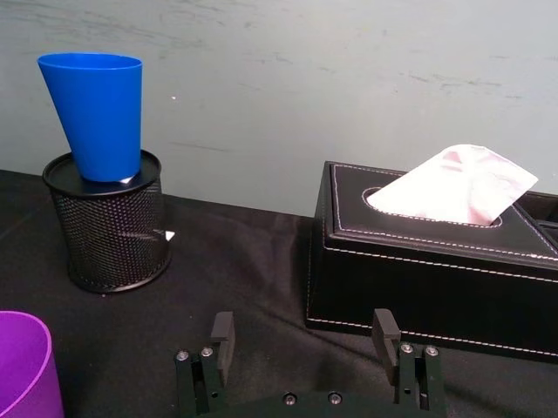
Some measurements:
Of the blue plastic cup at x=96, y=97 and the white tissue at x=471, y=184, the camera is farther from the white tissue.
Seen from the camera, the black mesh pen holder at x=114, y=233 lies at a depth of 26 cm.
